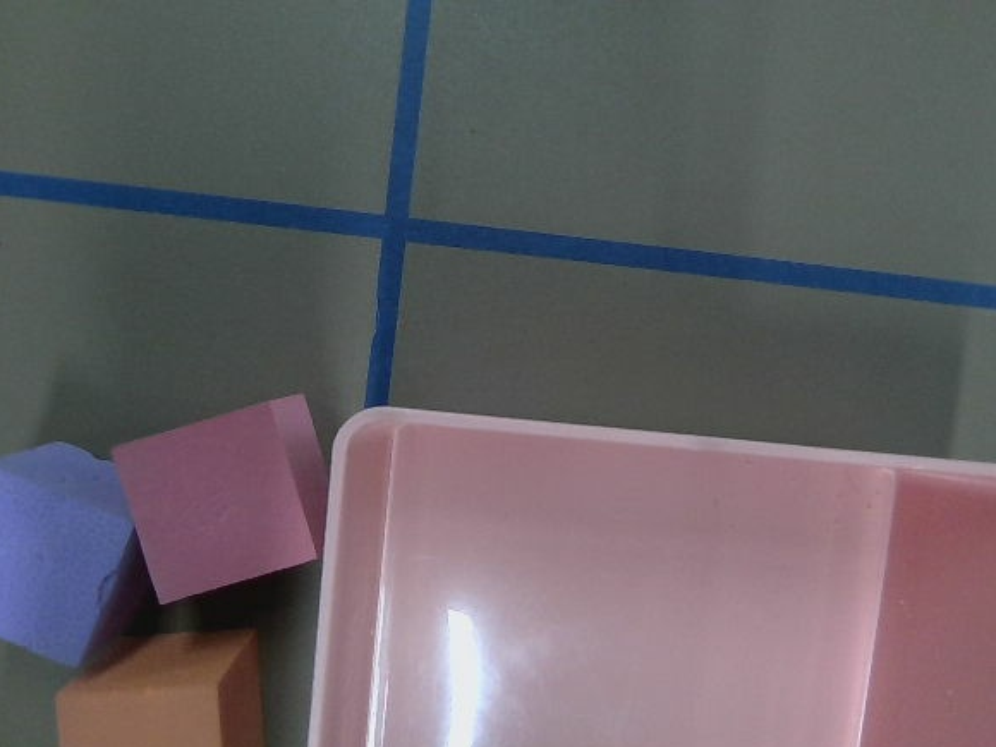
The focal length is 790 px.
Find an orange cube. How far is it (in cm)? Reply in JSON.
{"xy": [162, 722], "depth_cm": 29.2}
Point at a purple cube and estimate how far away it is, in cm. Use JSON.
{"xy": [43, 570], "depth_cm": 28.7}
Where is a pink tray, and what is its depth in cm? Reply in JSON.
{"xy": [589, 625], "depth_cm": 35.0}
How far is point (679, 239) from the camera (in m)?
0.34
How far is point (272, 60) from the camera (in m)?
0.33
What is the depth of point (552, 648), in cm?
35.0
